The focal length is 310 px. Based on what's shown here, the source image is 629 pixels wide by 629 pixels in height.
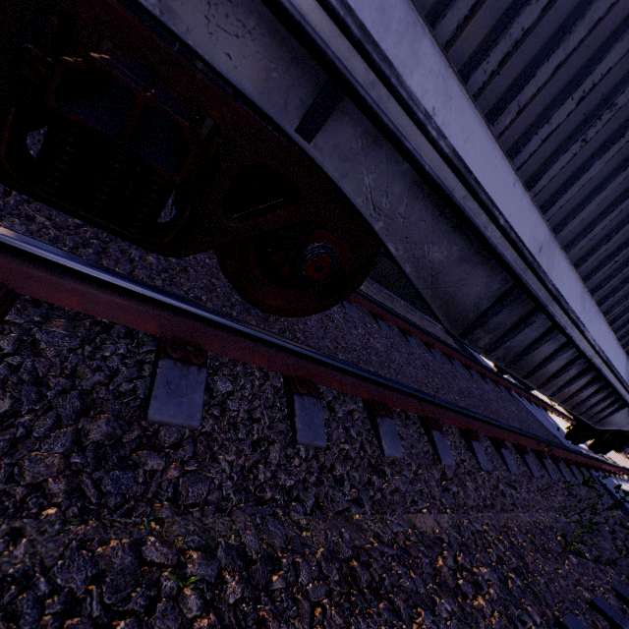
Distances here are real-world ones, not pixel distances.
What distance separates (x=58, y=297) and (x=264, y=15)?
1.29m

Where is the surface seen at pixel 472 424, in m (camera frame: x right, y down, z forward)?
(1.73, 1.20, 3.45)

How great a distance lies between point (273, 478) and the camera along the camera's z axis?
1470 mm

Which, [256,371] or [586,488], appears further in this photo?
[586,488]

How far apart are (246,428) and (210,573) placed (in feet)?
1.96

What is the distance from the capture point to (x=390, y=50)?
1.12 metres

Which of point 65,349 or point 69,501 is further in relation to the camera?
point 65,349

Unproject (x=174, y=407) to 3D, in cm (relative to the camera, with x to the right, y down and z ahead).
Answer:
(-59, 39, 133)

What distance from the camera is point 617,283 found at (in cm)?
296

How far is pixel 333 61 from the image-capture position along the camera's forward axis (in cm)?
105

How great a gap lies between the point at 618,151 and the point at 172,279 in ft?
9.75

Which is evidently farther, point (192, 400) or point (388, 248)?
point (388, 248)

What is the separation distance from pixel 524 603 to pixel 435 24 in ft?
9.99

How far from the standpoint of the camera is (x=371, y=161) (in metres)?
1.44

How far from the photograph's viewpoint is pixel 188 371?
1.46 meters

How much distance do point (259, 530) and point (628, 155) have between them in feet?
10.0

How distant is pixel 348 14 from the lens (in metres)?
1.00

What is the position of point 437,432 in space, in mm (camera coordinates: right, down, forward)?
(1093, 1050, 2787)

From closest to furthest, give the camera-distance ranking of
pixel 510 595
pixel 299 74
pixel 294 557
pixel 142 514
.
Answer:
pixel 142 514 < pixel 299 74 < pixel 294 557 < pixel 510 595

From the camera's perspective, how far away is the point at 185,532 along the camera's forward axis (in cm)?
110

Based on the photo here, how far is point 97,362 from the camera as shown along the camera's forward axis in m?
1.28

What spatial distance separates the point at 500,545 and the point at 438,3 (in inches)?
125

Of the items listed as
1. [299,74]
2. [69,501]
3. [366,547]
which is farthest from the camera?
[366,547]
